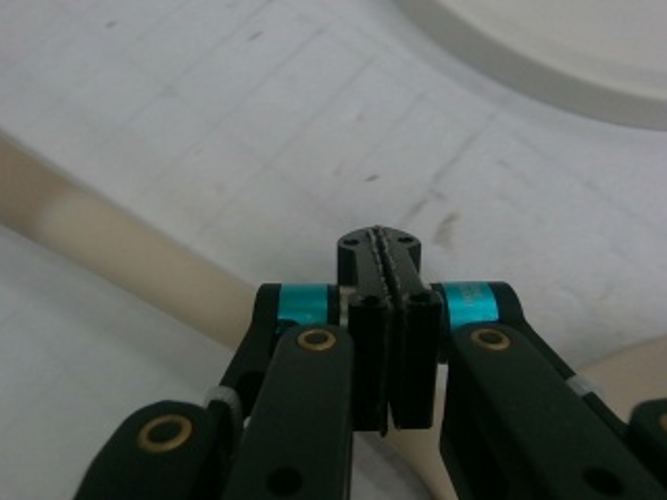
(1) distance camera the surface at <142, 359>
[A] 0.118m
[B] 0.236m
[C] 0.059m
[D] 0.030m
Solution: [A] 0.118m
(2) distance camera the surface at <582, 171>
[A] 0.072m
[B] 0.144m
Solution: [B] 0.144m
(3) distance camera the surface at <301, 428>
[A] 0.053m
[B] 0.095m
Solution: [A] 0.053m
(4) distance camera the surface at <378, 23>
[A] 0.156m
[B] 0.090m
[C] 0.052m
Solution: [A] 0.156m
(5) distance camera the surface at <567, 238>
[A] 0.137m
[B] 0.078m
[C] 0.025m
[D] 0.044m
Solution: [A] 0.137m
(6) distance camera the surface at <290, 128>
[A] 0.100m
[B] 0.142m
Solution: [B] 0.142m
